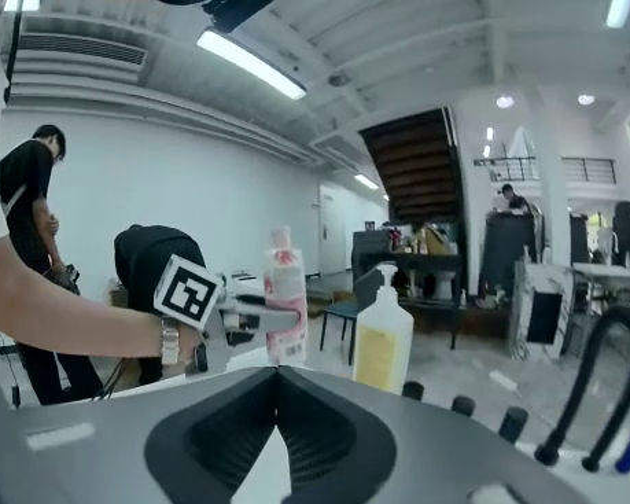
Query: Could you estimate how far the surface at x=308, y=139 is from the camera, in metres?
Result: 3.572 m
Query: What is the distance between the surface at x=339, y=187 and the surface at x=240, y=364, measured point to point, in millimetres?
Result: 5039 mm
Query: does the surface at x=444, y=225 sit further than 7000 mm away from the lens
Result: No
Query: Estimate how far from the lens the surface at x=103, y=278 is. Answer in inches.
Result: 56.8 in
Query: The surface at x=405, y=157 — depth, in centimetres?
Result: 333.9 cm
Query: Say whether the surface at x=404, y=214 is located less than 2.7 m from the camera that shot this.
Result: No
